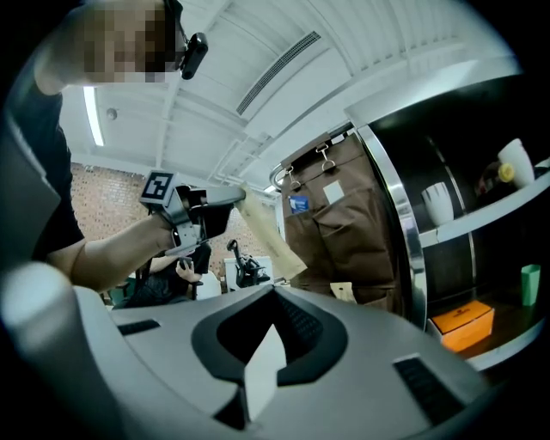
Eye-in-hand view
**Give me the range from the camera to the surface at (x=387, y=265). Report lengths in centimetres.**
From the viewpoint of this photo, the surface at (x=387, y=265) is 17.8 cm away.

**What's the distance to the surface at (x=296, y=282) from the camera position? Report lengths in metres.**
From the viewpoint of this photo, the surface at (x=296, y=282) is 0.348 m away.

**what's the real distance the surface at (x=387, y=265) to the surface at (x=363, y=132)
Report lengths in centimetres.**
A straight line from the surface at (x=387, y=265) to the surface at (x=363, y=132) would be 26.2 cm long.

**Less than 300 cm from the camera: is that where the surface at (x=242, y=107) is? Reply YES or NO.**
YES

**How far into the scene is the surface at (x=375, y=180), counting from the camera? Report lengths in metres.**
From the viewpoint of this photo, the surface at (x=375, y=180) is 0.210 m away.

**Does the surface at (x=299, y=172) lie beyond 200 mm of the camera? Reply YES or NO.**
YES

